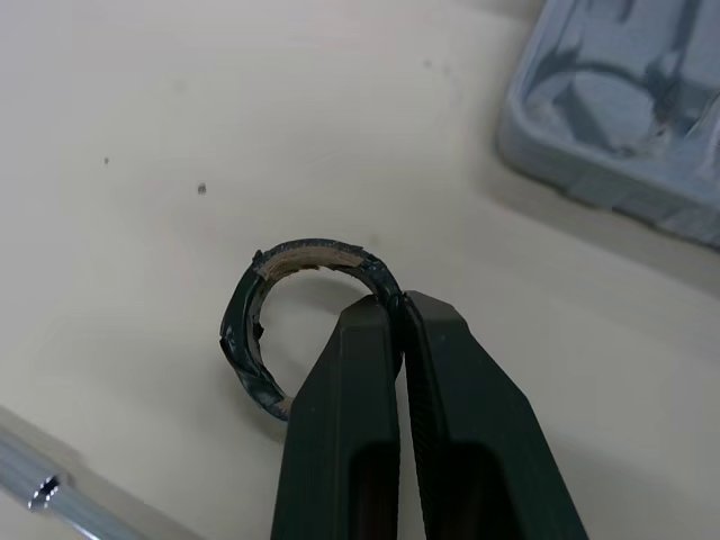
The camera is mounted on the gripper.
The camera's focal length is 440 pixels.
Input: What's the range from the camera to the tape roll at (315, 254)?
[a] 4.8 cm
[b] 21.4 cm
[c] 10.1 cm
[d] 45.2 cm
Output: c
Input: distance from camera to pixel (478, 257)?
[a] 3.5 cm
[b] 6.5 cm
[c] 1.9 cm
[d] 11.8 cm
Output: d
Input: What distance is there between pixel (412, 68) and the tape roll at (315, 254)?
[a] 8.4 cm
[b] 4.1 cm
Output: a
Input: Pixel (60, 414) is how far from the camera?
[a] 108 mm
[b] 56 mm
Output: a
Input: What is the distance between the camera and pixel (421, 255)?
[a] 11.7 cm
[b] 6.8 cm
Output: a
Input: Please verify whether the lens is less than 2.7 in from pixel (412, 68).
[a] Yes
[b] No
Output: b
